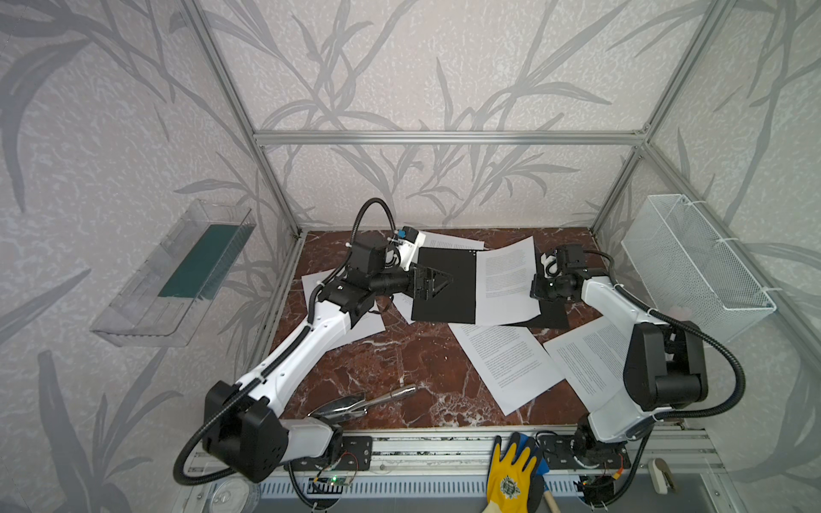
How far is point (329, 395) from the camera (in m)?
0.851
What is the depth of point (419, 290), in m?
0.662
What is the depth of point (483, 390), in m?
0.854
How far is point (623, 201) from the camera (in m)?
1.116
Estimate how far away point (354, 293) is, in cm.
56.0
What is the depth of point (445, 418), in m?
0.808
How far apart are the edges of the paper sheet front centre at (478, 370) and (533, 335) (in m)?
0.208
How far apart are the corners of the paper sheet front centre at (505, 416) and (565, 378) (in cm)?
20.5
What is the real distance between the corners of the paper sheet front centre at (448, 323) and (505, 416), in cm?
29.4
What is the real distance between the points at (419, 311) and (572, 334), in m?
0.478
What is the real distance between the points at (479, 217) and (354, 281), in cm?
75.4
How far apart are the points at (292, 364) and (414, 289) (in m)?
0.276
